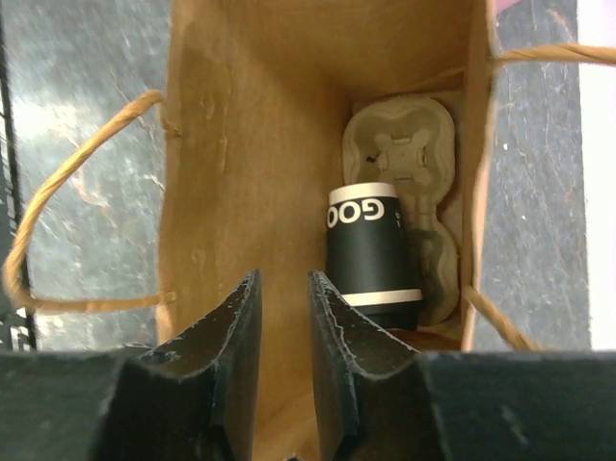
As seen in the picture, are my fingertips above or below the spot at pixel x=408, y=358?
Above
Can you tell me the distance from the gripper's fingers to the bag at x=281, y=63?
Around 0.178 metres
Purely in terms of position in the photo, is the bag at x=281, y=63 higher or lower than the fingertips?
Higher
